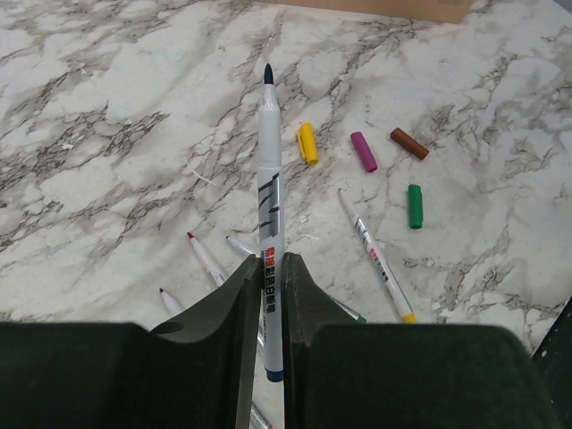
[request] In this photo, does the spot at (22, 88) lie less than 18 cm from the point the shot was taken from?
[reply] no
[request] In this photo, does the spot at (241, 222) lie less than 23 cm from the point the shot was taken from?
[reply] no
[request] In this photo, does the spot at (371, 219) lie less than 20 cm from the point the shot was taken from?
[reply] no
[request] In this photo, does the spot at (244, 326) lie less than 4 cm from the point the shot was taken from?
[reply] no
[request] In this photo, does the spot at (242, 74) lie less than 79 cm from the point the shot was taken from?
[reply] yes
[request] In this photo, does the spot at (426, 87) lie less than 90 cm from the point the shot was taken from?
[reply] yes
